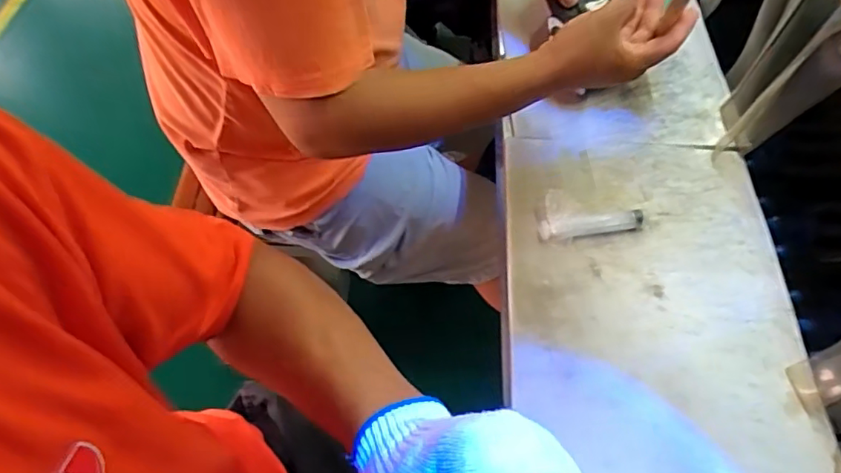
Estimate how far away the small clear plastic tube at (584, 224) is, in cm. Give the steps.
Edges: (538, 230), (643, 219)
Real span: about 11.7 cm
Span in pixels = sqrt((643 - 538)^2 + (230 - 219)^2) = 106 px
Focal length: about 570 px
Distance = focal length * real span / span in pixels = 570 * 11.7 / 106 = 62.9 cm
